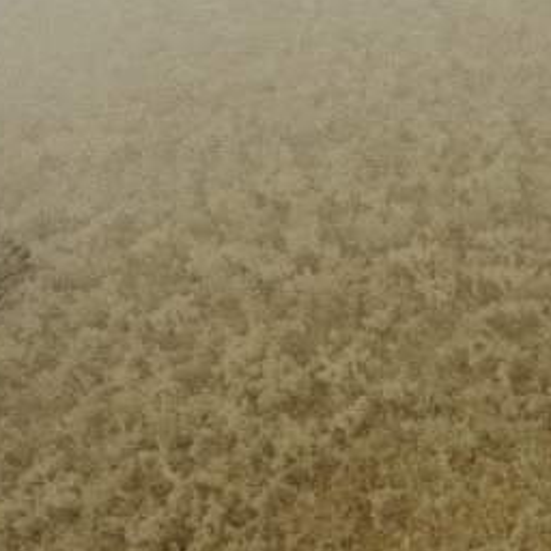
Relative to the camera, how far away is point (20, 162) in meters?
12.7

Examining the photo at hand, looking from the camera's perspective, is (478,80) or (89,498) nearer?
(89,498)

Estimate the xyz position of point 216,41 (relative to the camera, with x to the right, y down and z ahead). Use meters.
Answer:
(-1.21, -4.94, 14.38)

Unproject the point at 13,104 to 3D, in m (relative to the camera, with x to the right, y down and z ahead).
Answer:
(-5.05, -3.53, 14.63)

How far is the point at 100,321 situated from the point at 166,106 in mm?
4710

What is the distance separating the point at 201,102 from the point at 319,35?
271 cm

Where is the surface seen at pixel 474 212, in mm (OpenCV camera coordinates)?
(2651, -847, 8847)

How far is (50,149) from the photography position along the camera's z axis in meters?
13.1

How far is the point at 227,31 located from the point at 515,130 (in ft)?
20.9

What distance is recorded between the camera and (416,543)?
712 cm

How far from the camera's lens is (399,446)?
7.79m

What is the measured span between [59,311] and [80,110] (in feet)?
15.8

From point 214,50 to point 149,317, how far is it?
237 inches

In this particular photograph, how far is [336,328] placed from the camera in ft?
29.6

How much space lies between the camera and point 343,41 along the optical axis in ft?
41.9

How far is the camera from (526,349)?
7362 millimetres

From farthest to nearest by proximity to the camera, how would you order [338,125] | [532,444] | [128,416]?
[338,125], [128,416], [532,444]

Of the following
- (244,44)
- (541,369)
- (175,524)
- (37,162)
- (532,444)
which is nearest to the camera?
(532,444)

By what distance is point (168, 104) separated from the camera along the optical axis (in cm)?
1321

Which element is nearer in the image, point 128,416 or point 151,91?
point 128,416

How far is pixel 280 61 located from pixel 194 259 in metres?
5.37

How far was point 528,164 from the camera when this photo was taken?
9.43 metres

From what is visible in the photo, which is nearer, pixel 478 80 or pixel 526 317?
pixel 526 317
